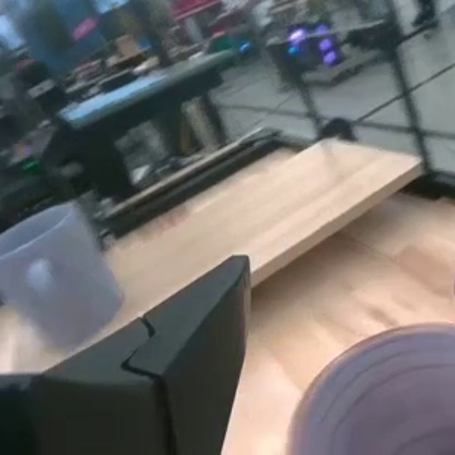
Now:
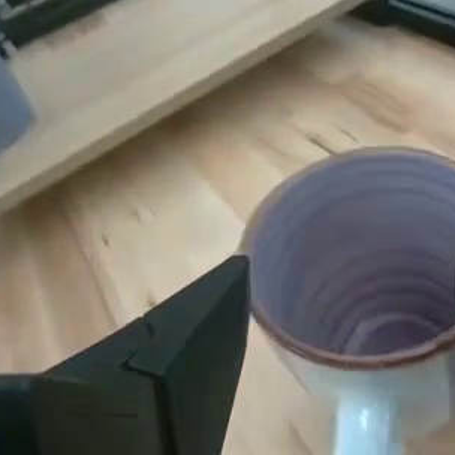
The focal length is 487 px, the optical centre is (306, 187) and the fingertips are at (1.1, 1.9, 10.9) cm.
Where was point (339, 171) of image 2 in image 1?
[391, 343]
